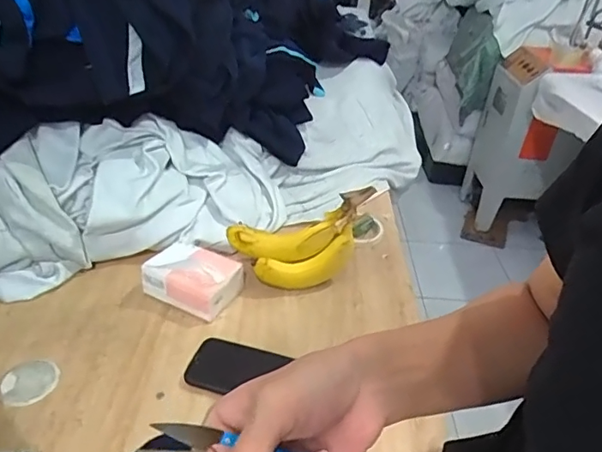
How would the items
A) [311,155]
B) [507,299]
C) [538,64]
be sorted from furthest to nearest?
[538,64] > [311,155] > [507,299]

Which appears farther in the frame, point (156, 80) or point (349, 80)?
point (349, 80)

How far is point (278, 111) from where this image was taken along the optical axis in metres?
1.02

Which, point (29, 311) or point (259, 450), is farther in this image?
point (29, 311)

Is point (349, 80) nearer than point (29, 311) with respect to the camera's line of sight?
No

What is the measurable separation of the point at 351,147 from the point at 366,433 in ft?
2.90

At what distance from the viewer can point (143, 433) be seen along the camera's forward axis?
55.2 centimetres

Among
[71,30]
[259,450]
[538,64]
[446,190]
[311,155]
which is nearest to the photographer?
[259,450]

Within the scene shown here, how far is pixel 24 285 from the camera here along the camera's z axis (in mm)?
748

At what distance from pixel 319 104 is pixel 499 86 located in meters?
1.56

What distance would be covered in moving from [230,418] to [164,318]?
0.44 meters

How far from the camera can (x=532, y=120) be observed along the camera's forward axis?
86.07 inches

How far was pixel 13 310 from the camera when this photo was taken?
713 mm

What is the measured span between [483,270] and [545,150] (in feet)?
1.95

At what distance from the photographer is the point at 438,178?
2793mm

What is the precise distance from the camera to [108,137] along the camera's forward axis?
0.82m

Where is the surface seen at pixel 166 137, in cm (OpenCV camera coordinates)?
(-22.9, -15.1, 86.0)

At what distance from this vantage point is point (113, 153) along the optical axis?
0.83 m

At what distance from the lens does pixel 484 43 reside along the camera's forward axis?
246.0 cm

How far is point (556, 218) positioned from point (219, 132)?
69.5cm

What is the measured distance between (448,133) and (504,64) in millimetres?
560

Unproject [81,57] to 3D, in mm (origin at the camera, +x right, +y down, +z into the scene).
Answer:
(-320, -247, 738)

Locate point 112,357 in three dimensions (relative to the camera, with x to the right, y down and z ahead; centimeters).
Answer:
(-24.6, 17.1, 65.2)
